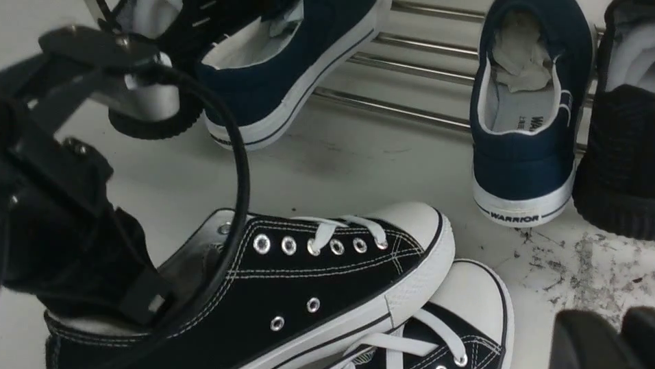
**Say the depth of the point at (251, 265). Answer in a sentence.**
In this image, the depth of the point at (251, 265) is roughly 33.7 centimeters.

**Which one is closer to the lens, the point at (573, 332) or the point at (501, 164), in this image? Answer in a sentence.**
Of the point at (573, 332) and the point at (501, 164), nearest the camera position is the point at (573, 332).

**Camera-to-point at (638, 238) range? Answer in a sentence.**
The camera is separated from the point at (638, 238) by 38.9 centimeters.

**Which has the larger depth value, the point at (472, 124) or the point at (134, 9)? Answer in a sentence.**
From the camera's viewpoint, the farther of the point at (472, 124) and the point at (134, 9) is the point at (134, 9).

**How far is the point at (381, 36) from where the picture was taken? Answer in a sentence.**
The distance from the camera to the point at (381, 36) is 64.2 centimeters.

